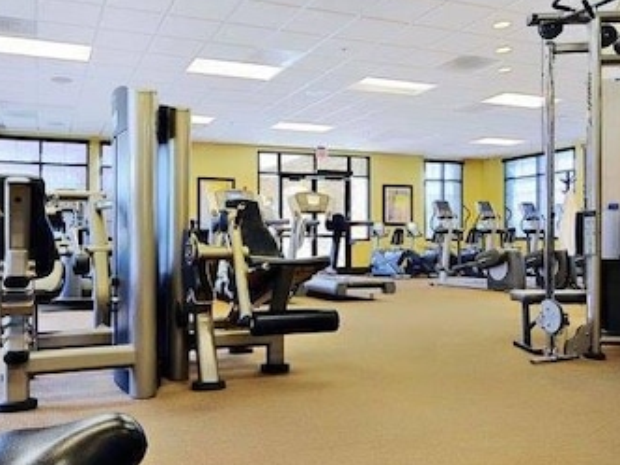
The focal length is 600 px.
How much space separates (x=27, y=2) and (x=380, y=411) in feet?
16.4

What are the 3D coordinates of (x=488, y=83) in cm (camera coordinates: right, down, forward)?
(251, -212, 881)

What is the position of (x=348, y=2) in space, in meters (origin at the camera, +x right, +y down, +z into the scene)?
(0.35, -2.18, 5.78)

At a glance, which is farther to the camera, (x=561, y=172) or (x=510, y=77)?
(x=561, y=172)

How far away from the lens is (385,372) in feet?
12.2

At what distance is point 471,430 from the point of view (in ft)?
8.47

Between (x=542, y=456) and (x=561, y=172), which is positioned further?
(x=561, y=172)

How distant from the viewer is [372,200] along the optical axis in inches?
613

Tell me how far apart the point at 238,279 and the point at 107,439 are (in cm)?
268

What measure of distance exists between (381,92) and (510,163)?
814cm

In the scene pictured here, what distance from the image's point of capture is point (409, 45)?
7.09 m

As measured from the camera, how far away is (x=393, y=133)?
41.9 feet

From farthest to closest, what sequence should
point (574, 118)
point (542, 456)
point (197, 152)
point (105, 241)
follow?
point (197, 152), point (574, 118), point (105, 241), point (542, 456)

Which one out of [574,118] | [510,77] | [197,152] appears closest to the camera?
[510,77]

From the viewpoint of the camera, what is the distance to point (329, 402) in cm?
300

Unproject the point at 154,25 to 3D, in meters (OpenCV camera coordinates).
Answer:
(-1.64, -2.16, 6.19)

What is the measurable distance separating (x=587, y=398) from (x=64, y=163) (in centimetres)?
1187

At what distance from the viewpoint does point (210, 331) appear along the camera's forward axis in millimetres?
3402

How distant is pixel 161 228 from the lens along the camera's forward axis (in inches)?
135

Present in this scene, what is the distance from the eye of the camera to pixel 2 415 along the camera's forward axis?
8.68 ft

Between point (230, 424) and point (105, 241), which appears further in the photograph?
point (105, 241)

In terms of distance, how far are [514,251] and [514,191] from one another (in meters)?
7.40

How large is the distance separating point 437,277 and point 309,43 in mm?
5795
